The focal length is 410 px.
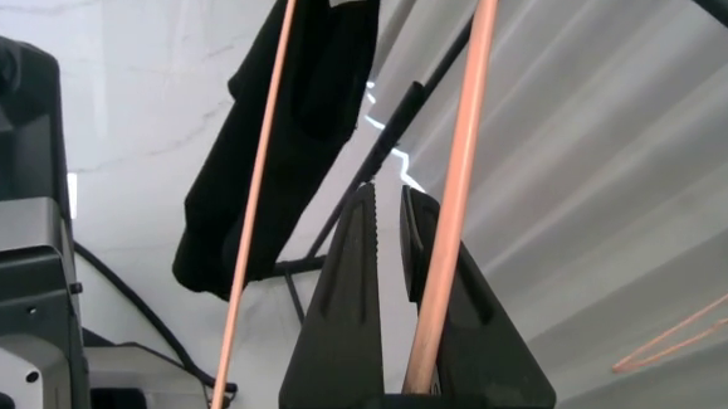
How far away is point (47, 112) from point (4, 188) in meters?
0.10

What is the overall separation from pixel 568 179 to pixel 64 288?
1.19 meters

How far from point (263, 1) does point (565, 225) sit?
185.7 cm

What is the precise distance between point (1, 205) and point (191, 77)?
1.44 metres

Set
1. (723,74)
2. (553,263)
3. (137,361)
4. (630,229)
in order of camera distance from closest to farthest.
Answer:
(137,361)
(723,74)
(630,229)
(553,263)

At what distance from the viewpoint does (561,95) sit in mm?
1179

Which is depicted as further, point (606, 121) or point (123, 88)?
point (123, 88)

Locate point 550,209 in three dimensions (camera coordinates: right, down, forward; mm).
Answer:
(556, 15, 1219)

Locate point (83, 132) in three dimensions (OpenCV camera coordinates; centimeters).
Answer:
(-88.3, -22.6, 125.4)

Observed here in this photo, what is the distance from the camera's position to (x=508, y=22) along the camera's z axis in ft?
4.32

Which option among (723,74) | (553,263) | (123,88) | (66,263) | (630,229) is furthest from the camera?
(123,88)

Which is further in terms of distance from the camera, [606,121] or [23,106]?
[606,121]

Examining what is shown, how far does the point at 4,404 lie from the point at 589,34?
4.382ft

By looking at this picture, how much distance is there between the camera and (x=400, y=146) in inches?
72.24

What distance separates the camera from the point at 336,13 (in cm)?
37.8

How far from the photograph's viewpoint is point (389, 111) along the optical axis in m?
1.86

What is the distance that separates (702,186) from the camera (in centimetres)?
91.2

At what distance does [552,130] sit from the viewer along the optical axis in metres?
1.20

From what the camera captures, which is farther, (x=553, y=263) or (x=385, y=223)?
(x=385, y=223)

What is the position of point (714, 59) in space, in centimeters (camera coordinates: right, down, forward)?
(76.0, -31.3, 88.6)

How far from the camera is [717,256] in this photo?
0.89 m

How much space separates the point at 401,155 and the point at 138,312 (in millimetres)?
1206

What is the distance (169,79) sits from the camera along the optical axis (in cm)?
154.4
